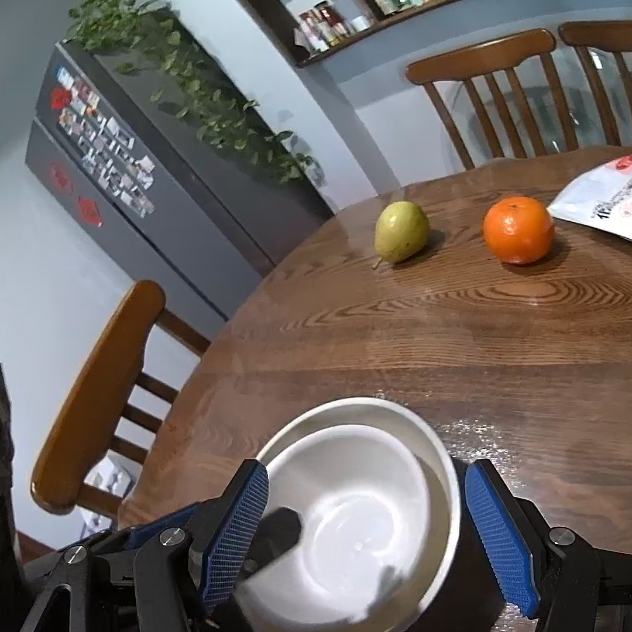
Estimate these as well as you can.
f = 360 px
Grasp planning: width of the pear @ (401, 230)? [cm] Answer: Maybe 5.4 cm.
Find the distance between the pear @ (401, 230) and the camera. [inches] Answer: I'd say 13.0 in.
